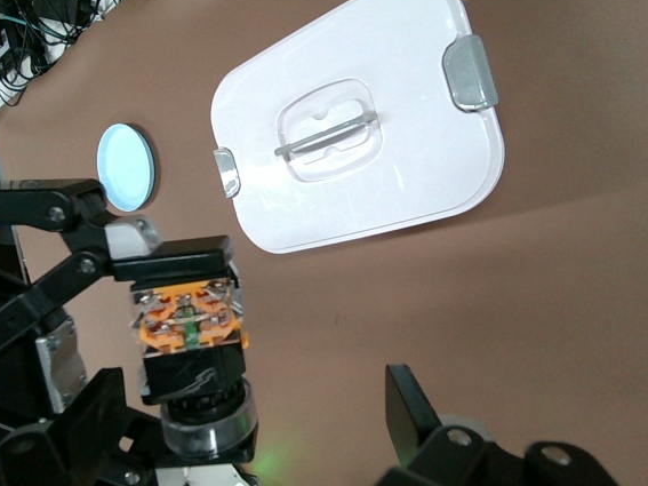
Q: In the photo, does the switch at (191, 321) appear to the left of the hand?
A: yes
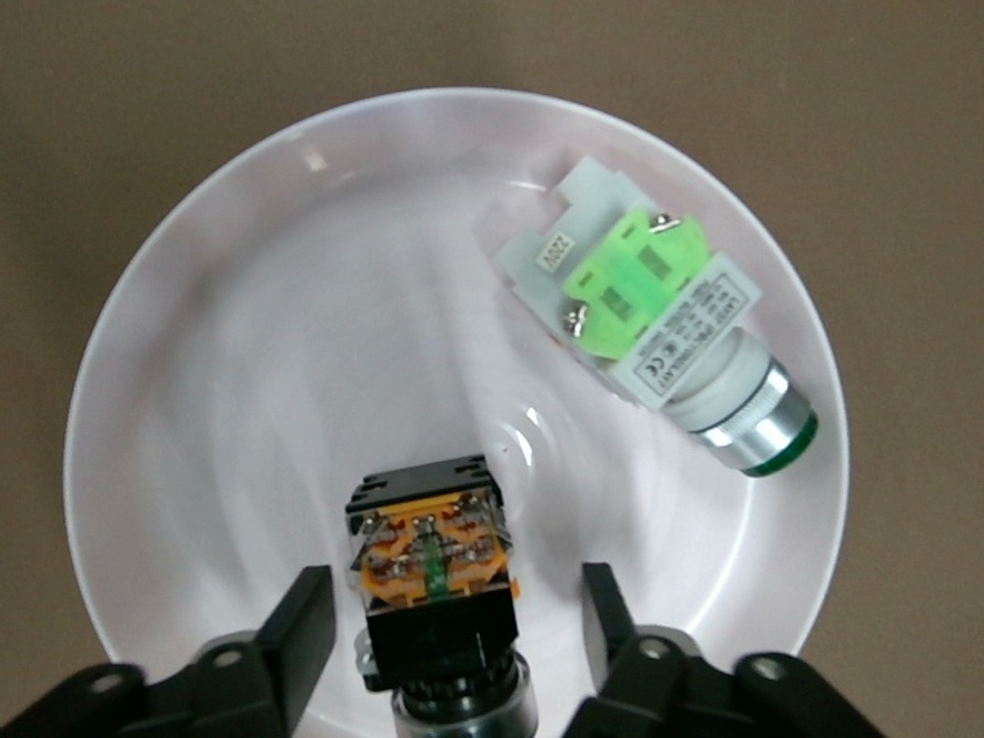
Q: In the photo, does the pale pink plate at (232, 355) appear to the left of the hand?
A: yes
